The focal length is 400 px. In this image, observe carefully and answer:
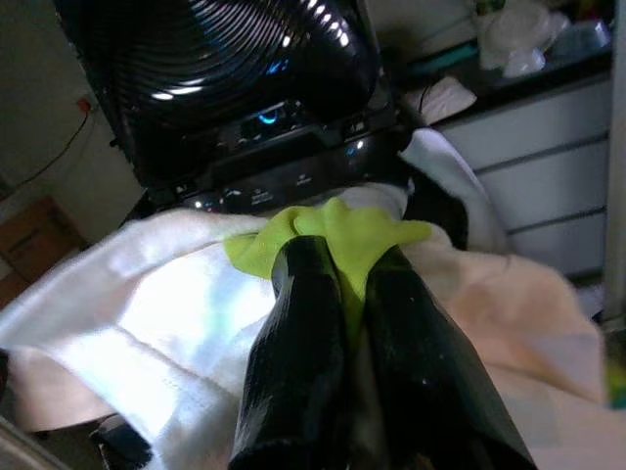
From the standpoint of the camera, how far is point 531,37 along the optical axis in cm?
94.9

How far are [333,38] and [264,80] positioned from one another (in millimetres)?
125

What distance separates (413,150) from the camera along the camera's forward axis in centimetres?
53.0

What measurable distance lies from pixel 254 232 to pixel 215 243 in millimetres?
14

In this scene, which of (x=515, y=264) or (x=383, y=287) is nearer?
(x=383, y=287)

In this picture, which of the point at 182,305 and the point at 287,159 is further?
the point at 287,159

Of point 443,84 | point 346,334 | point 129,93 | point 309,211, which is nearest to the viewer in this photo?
point 346,334

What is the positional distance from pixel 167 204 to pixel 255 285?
0.70 metres

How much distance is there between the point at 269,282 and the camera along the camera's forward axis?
109mm

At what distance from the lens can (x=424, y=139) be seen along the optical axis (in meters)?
0.51

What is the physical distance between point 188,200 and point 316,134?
0.958 feet

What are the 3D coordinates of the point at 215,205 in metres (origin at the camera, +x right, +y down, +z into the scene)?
(-0.192, -0.050, 0.797)

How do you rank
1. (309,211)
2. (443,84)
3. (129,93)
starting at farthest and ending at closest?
(443,84) → (129,93) → (309,211)

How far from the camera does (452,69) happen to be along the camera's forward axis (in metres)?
1.08

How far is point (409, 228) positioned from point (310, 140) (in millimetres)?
613

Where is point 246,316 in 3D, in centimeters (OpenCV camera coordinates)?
(-1.8, 2.5, 11.3)

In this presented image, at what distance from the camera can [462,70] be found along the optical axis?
1.06m

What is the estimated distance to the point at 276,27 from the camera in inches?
22.86

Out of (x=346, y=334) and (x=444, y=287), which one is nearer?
(x=346, y=334)

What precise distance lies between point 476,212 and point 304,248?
1.305 ft

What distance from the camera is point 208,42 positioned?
1.971 feet

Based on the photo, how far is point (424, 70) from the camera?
3.632 feet

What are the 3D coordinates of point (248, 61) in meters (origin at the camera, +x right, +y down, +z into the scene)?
(-0.095, -0.263, 0.608)
